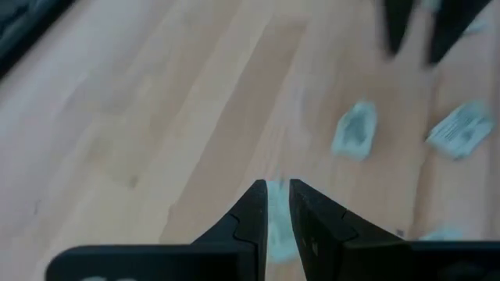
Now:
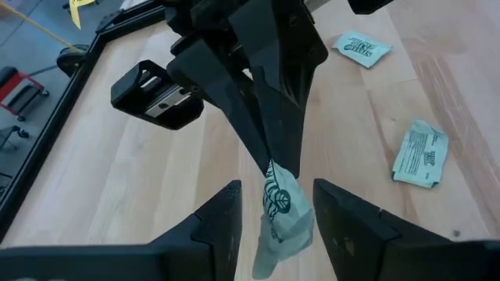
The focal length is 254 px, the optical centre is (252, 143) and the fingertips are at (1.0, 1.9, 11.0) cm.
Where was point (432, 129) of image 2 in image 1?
[482, 115]
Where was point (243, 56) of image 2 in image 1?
out of view
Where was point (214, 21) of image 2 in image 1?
out of view
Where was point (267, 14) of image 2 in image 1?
out of view
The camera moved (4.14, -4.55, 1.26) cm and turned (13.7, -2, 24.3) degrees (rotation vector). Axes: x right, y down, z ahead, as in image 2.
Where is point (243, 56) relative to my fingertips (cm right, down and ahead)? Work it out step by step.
Same point in image 1: out of view, so can't triangulate
Depth by eye ≈ 14.4 cm
Right of the camera = (x − centre x) × depth / focal length = (243 − 252) × 14.4 / 254 = -0.5 cm
Down from the camera = (y − centre y) × depth / focal length = (56 − 143) × 14.4 / 254 = -4.9 cm
Offset = (right, down, depth) − fingertips = (-0.5, -4.9, 14.4) − (1.0, 1.9, 11.0) = (-1.5, -6.8, 3.4) cm
Would the fingertips close on that exact spot? no
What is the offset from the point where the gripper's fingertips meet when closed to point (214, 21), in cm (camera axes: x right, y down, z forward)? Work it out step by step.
Same point in image 1: out of view, so can't triangulate
Depth by eye ≈ 13.4 cm
Right of the camera = (x − centre x) × depth / focal length = (214 − 252) × 13.4 / 254 = -2.0 cm
Down from the camera = (y − centre y) × depth / focal length = (21 − 143) × 13.4 / 254 = -6.4 cm
Offset = (right, down, depth) − fingertips = (-2.0, -6.4, 13.4) − (1.0, 1.9, 11.0) = (-3.0, -8.3, 2.4) cm
Would the fingertips close on that exact spot? no
